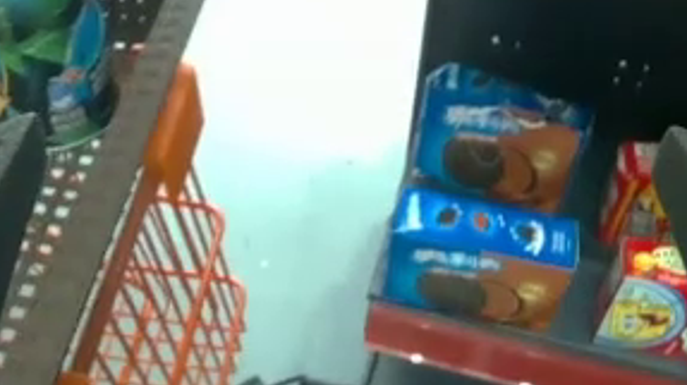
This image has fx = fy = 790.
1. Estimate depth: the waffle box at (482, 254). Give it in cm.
60 centimeters from the camera.
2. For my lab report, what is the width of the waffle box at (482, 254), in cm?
Looks like 14 centimeters.
